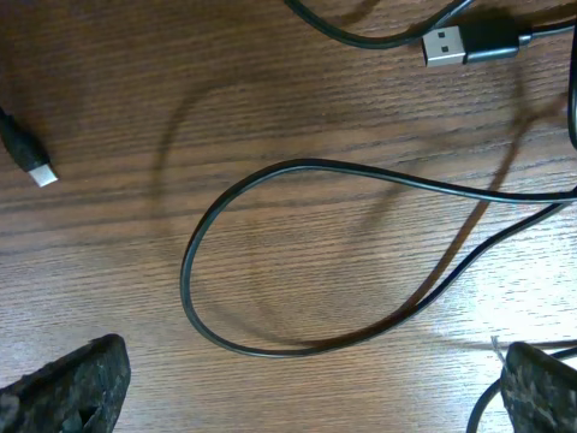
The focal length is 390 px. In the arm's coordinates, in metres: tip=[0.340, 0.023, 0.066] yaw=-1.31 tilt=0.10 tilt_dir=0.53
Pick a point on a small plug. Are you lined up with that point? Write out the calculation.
Small plug: at (24, 148)
Where the gripper would land: (324, 239)
Error right in the image ≈ -0.117 m
Error up in the image ≈ 0.038 m
Image right, in the arm's axes = (cos(yaw), sin(yaw)) = (cos(-1.31), sin(-1.31)) = (0.258, -0.966)
Image up, in the arm's axes = (-sin(yaw), cos(yaw)) = (0.966, 0.258)
Move = error right × image right + error up × image up = -0.117 × (0.258, -0.966) + 0.038 × (0.966, 0.258) = (0.007, 0.123) m
Target = tip + move = (0.340, 0.023) + (0.007, 0.123) = (0.347, 0.146) m
Distance to move = √(0.007² + 0.123²) = 0.123 m
Lined up (within 0.02 m)? 0.123 ≥ 0.02, so no
